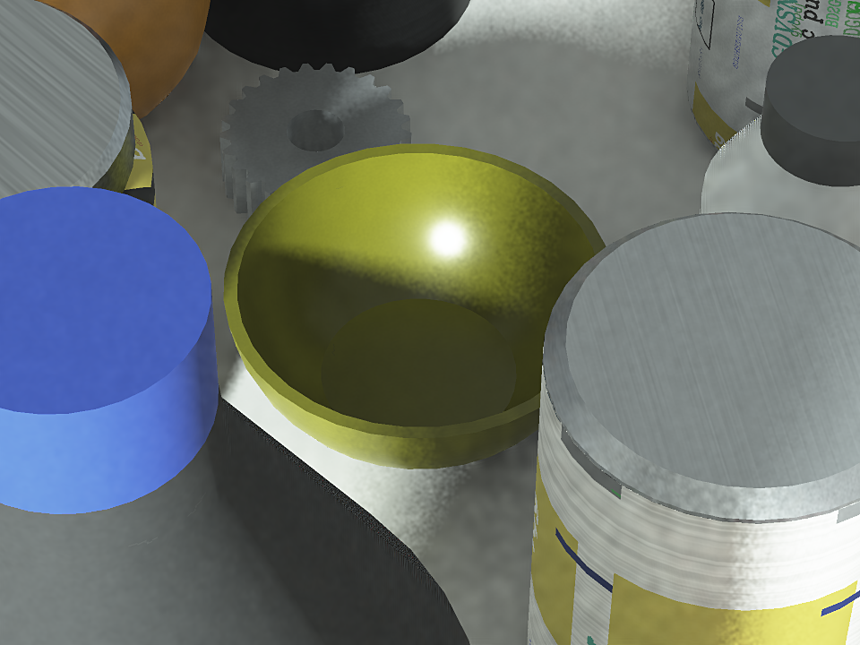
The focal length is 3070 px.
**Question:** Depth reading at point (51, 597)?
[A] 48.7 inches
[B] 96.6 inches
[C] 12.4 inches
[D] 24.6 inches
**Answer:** [C]

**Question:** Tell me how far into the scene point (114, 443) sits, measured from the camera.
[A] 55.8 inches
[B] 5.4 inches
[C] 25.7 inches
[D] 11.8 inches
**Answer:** [D]

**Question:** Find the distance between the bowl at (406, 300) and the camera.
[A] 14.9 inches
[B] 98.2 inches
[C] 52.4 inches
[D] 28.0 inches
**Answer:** [D]

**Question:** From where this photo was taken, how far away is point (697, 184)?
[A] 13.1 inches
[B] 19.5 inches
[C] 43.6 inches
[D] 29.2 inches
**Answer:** [D]

